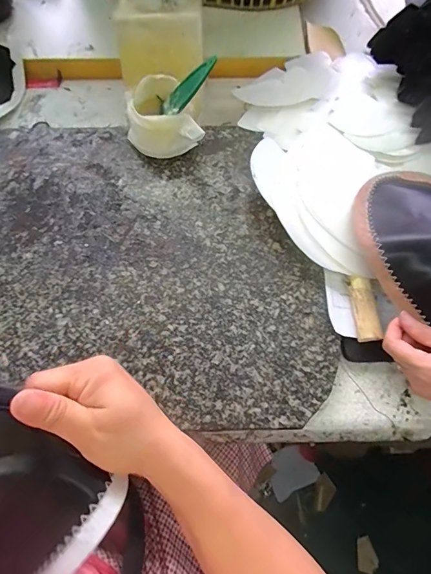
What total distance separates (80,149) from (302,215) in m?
0.302

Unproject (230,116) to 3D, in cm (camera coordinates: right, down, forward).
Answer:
(2.2, -24.9, 53.7)

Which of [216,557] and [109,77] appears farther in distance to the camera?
[109,77]

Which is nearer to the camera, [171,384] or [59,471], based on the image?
[59,471]

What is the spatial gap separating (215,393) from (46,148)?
383 millimetres

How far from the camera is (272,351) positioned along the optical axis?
1.233 ft

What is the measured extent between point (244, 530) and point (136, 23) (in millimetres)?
511

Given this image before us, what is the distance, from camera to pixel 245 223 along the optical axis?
438 millimetres

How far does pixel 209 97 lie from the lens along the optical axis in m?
0.530

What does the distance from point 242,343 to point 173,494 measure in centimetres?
17.6

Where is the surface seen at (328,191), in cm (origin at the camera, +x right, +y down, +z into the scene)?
(13.0, -10.9, 42.1)

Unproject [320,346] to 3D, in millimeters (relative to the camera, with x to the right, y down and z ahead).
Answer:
(108, 61, 378)

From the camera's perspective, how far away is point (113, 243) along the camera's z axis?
16.85 inches

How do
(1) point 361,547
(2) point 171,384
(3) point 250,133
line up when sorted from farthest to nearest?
1. (1) point 361,547
2. (3) point 250,133
3. (2) point 171,384

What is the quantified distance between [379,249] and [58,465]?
12.88 inches

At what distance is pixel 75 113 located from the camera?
539mm

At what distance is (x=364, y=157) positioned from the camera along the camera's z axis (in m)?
0.452

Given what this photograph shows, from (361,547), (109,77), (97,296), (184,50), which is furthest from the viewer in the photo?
(361,547)

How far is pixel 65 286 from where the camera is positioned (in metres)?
0.407

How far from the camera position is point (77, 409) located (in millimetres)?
210

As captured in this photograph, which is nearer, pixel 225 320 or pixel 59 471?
pixel 59 471

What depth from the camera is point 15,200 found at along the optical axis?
0.454 metres

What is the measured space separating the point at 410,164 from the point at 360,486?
913 millimetres
